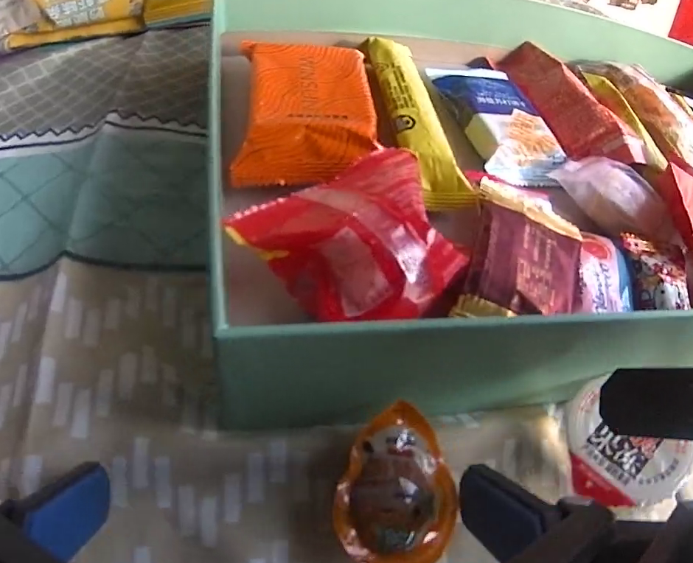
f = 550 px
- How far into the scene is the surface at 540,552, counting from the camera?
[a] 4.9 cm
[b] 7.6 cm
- [b] 7.6 cm
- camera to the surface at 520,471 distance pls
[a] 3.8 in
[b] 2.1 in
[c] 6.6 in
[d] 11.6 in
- [c] 6.6 in
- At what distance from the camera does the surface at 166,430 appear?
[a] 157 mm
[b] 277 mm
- [a] 157 mm
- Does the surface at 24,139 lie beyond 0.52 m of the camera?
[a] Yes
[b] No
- [b] No
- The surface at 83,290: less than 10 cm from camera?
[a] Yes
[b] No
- [b] No
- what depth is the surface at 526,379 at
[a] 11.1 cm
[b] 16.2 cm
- [b] 16.2 cm
